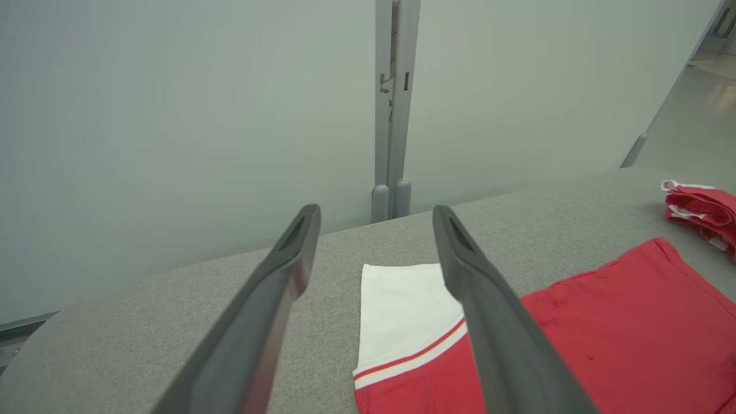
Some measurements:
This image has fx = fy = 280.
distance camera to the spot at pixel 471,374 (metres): 0.238
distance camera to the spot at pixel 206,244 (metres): 0.618
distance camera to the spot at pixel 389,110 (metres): 0.590
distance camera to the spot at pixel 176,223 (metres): 0.566
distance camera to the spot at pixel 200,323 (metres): 0.284
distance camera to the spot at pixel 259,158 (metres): 0.548
